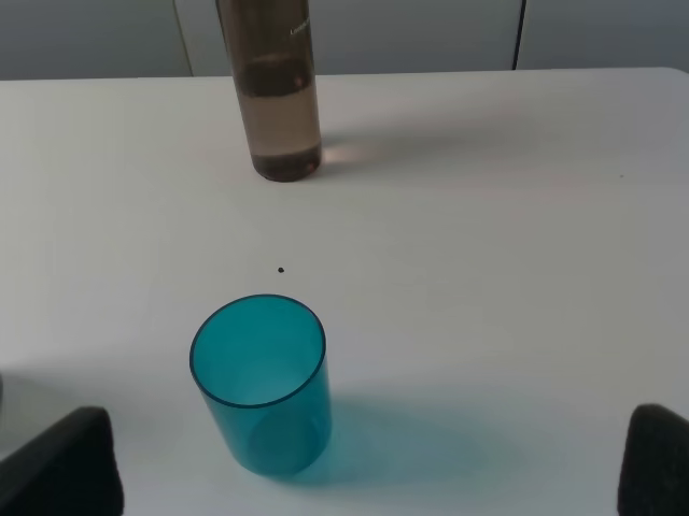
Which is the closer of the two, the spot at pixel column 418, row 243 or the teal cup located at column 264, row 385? The teal cup located at column 264, row 385.
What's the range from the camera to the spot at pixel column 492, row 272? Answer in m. 0.480 meters.
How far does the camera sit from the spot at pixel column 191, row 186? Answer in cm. 56.3 centimeters.
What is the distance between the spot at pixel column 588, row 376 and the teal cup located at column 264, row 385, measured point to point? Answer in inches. 8.1 inches.
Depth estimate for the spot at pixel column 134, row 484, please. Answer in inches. 15.1 inches.
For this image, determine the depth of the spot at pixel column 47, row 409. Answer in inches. 16.6 inches.
